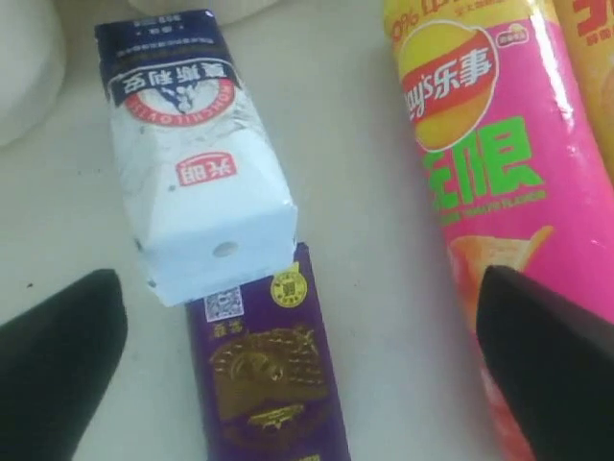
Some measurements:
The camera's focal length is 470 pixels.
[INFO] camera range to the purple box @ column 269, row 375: 6.4 in
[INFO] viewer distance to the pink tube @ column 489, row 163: 6.8 in
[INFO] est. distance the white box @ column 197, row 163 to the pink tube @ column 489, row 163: 4.1 in
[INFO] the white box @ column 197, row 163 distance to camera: 5.4 in
